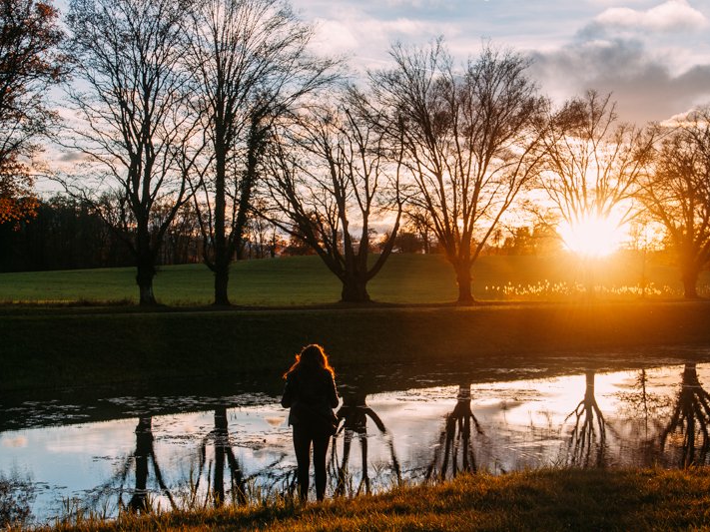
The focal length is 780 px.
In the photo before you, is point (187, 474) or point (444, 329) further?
point (444, 329)

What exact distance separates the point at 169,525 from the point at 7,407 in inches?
449

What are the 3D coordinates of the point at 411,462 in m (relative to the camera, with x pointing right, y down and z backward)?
(0.88, 3.04, -12.04)

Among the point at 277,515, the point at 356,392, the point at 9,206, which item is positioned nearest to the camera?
the point at 277,515

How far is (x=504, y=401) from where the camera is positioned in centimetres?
1802

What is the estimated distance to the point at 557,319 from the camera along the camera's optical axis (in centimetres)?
3511

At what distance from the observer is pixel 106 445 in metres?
13.6

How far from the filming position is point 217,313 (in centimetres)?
2838

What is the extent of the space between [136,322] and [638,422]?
1611 centimetres

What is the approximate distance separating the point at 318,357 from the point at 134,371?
13.8 metres

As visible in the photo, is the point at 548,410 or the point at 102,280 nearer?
the point at 548,410

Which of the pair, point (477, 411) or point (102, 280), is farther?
point (102, 280)

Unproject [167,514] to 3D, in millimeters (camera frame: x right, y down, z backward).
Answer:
(-1996, 2645, -8322)

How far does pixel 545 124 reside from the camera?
4568 centimetres

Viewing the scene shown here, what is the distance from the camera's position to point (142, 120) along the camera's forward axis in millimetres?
34053

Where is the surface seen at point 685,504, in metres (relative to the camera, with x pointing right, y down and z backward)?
(3.47, 2.50, -8.14)

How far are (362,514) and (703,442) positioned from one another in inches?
308

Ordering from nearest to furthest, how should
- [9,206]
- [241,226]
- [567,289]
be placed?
[9,206]
[241,226]
[567,289]

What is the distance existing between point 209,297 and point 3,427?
4087 cm

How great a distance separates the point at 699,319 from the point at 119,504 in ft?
117

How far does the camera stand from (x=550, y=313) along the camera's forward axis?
117 ft

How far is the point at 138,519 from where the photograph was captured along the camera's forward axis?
808cm

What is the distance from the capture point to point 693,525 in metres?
7.27
